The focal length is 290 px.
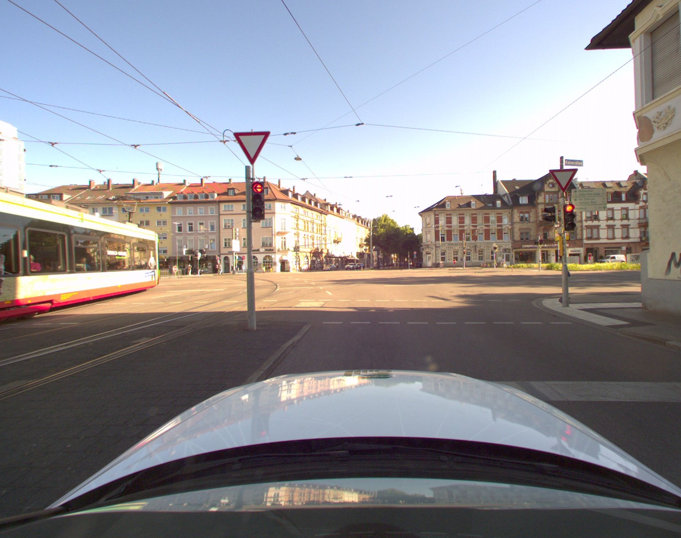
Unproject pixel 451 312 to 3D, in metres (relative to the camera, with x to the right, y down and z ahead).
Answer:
(3.21, 1.23, 8.17)

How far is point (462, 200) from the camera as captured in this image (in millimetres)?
57853

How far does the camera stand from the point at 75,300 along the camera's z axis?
1030 cm

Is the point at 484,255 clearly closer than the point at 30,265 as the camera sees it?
No

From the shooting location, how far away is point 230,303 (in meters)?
10.8

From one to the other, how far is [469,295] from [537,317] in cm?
451

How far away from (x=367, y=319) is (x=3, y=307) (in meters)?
8.64

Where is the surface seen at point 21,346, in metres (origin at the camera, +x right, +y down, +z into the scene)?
(-5.64, 1.35, 5.74)

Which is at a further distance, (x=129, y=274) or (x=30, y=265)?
(x=129, y=274)

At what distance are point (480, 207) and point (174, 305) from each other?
57.0 meters

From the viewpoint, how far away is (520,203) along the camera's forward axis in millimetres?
54065

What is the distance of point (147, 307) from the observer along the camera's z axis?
10.5m

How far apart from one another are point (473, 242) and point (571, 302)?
4994 cm

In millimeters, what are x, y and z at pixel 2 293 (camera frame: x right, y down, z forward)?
(-7872, 541, 7549)

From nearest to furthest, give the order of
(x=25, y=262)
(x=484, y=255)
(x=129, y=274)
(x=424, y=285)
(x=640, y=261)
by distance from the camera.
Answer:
(x=640, y=261), (x=25, y=262), (x=129, y=274), (x=424, y=285), (x=484, y=255)

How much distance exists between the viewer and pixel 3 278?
7.59m

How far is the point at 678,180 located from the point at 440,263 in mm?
46631

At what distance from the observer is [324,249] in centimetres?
7491

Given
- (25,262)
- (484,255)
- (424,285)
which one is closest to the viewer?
(25,262)

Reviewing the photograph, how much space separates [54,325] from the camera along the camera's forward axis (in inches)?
301

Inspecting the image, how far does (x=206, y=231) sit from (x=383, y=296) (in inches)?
2245

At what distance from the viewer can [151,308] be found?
1021 centimetres

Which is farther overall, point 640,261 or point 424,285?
point 424,285
